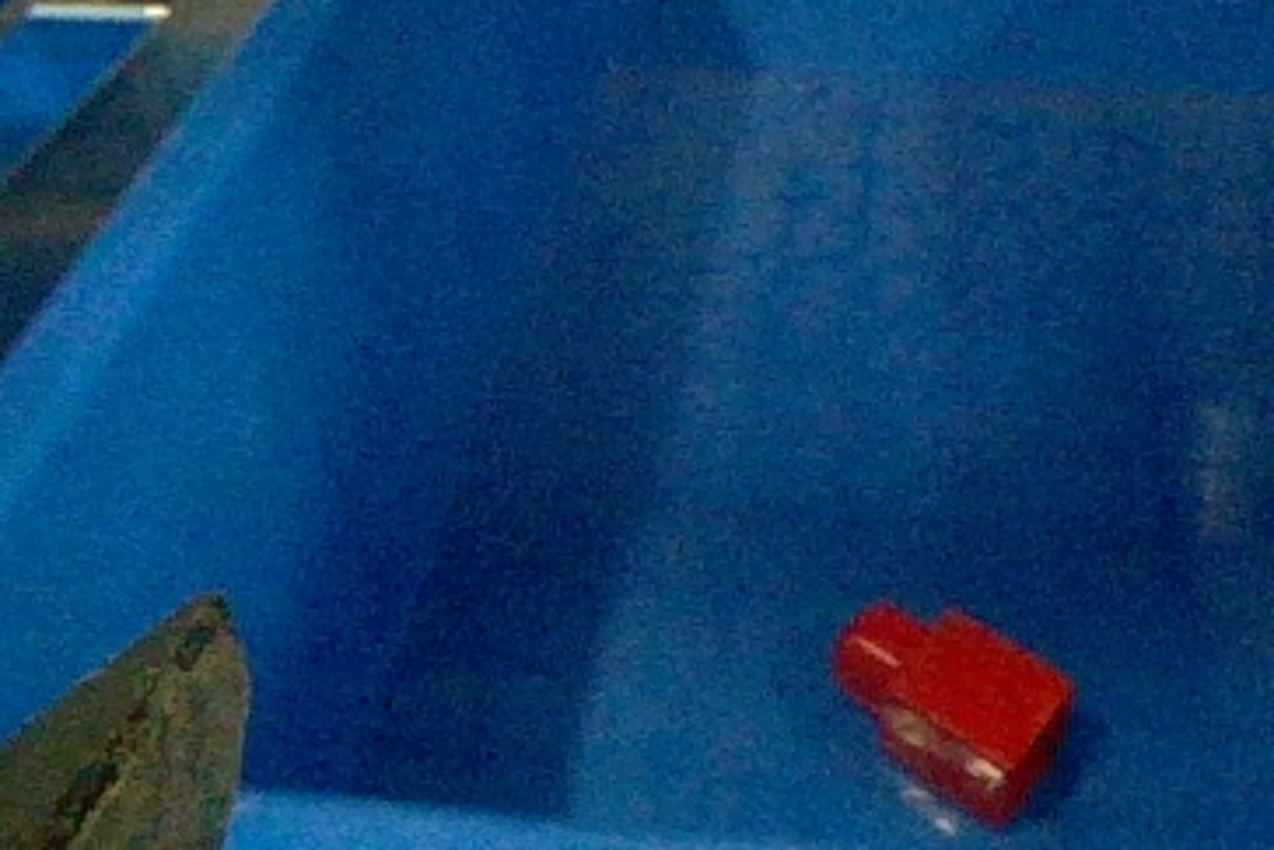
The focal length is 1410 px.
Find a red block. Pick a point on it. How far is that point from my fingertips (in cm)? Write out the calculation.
Where the fingertips would meet: at (834, 652), depth ≈ 10.1 cm
Red block: at (950, 708), depth ≈ 34.6 cm
Ahead = object depth - fingertip depth = 34.6 - 10.1 = 24.5 cm
Right of the fingertips ≈ 5.0 cm
Down from the fingertips ≈ 7.0 cm
Total distance = sqrt(ahead^2 + right^2 + down^2) = sqrt(24.5^2 + 5.0^2 + 7.0^2) = 26.0 cm
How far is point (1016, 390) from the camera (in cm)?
48.3
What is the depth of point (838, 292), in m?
0.521
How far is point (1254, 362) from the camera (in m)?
0.487
